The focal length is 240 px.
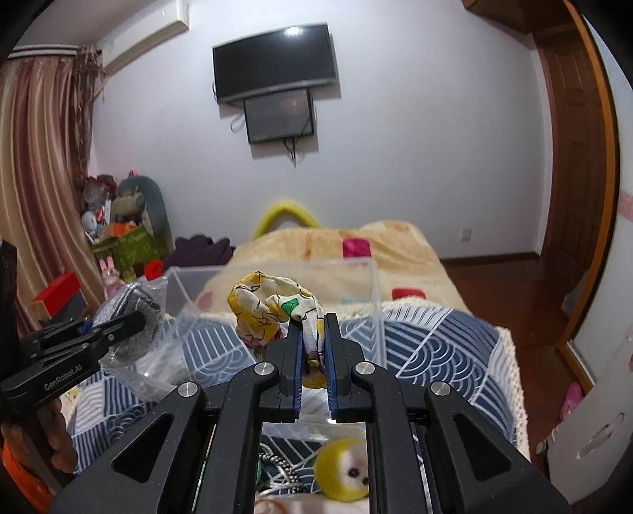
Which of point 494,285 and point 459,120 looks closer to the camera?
point 459,120

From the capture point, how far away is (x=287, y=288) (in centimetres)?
13.3

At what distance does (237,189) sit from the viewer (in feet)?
4.912

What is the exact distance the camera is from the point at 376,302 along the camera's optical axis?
185mm

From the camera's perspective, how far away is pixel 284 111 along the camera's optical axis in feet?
3.922

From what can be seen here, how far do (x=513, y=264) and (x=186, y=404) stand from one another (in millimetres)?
2256

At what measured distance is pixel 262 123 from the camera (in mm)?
1233

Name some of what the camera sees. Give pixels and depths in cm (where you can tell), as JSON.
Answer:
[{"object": "yellow plush ball", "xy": [344, 471], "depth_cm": 10.8}, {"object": "clear bin", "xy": [374, 293]}, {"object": "yellow floral fabric scrunchie", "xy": [269, 305], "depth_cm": 12.6}]

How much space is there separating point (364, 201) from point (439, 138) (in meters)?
0.661

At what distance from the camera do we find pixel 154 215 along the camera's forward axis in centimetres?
142.3

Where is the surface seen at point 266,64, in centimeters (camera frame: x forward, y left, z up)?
(106.2, 24.9, 115.5)

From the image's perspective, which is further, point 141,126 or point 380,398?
point 141,126

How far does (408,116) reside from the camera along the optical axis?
1.200 m

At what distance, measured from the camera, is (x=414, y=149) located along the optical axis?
4.245 ft

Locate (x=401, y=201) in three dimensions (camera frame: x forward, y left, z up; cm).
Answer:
(146.0, -58.8, 39.3)

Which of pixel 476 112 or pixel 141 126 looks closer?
pixel 476 112

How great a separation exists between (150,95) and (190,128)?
19.59 inches

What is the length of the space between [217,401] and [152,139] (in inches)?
75.61
